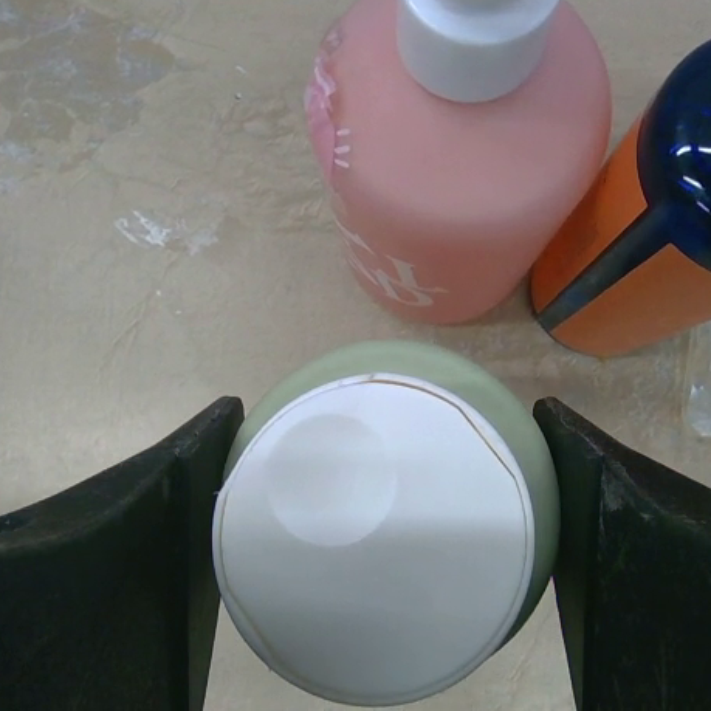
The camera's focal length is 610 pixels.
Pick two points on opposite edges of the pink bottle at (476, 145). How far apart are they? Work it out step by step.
Physical size ≈ 6.9 cm
Edge pixels: (313, 145), (606, 145)
Size in pixels = 606 - 313 = 293 px
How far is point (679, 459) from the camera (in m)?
0.24
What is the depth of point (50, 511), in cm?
8.3
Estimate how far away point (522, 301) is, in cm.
25.3
